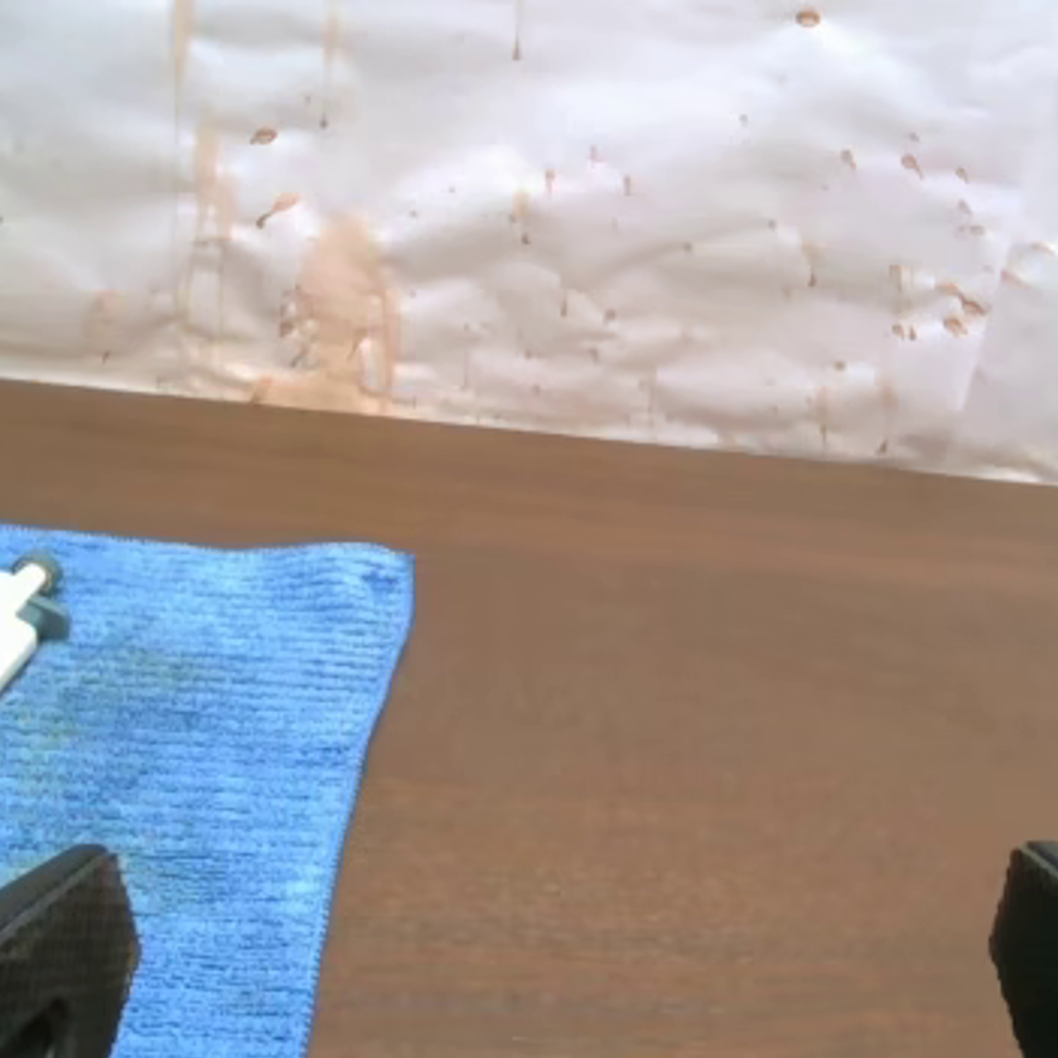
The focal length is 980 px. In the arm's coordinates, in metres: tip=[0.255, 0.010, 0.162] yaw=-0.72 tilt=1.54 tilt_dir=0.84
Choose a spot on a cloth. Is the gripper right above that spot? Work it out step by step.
Cloth: at (170, 739)
Spot straight below the gripper: below the image
Error right in the image ≈ -0.124 m
Error up in the image ≈ 0.194 m
Image right, in the arm's axes = (cos(yaw), sin(yaw)) = (cos(-0.72), sin(-0.72)) = (0.752, -0.659)
Image up, in the arm's axes = (-sin(yaw), cos(yaw)) = (0.659, 0.752)
Move = error right × image right + error up × image up = -0.124 × (0.752, -0.659) + 0.194 × (0.659, 0.752) = (0.035, 0.228) m
Goal = tip + move = (0.255, 0.010) + (0.035, 0.228) = (0.290, 0.238) m
Distance to move = √(0.035² + 0.228²) = 0.231 m
Lined up (within 0.02 m)? 0.231 ≥ 0.02, so no
